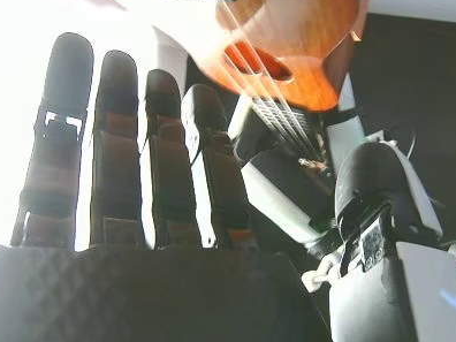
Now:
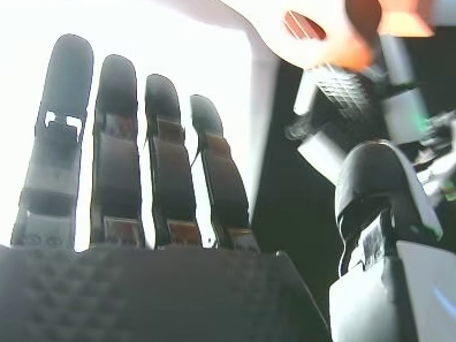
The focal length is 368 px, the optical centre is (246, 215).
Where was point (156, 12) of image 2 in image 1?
out of view
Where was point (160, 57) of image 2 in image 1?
[47, 48]
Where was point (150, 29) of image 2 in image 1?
[30, 14]
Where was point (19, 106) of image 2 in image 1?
out of view
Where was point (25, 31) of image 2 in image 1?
out of view
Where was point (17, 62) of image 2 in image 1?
out of view
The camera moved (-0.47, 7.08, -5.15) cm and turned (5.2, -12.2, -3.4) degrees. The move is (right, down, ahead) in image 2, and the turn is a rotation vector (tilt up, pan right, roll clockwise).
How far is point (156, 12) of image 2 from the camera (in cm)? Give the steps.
In image 1: out of view, so can't triangulate
Estimated depth ~ 57.2 cm
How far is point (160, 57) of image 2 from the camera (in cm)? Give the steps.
In image 1: (47, 48)
Lens distortion: too large to triangulate
Estimated depth ~ 60.1 cm
